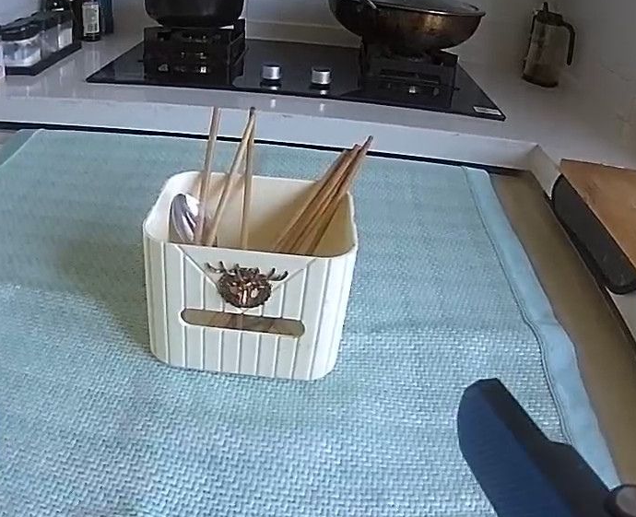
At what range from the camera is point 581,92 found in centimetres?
113.3

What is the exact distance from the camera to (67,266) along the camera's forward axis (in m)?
0.565

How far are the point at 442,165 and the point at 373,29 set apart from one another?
309 mm

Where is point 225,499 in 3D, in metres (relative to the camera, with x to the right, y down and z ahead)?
(-0.059, 0.169, 0.368)

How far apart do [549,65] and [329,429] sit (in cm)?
112.8

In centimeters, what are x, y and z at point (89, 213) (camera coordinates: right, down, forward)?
(-28.1, -5.4, 65.9)

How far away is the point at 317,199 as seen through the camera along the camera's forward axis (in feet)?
1.642

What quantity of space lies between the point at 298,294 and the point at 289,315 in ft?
0.070

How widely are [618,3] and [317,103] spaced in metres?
0.665

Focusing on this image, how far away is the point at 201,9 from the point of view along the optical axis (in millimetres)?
1007

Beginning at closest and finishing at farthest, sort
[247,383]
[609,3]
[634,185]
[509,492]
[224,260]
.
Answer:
[509,492]
[224,260]
[247,383]
[634,185]
[609,3]

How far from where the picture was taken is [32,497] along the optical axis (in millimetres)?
335

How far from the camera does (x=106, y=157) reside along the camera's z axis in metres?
0.797

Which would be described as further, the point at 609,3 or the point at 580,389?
the point at 609,3

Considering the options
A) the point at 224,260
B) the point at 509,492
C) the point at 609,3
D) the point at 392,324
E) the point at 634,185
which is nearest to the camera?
the point at 509,492

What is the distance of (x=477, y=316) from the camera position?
1.893 feet

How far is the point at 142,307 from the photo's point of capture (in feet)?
1.736

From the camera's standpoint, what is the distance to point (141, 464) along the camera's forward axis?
1.235 ft

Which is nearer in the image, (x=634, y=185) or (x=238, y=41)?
(x=634, y=185)

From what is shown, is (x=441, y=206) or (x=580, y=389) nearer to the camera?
(x=580, y=389)

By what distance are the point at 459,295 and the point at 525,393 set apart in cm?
15.0

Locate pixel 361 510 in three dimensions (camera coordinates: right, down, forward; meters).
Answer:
(0.036, 0.178, 0.374)

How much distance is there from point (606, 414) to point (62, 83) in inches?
38.44
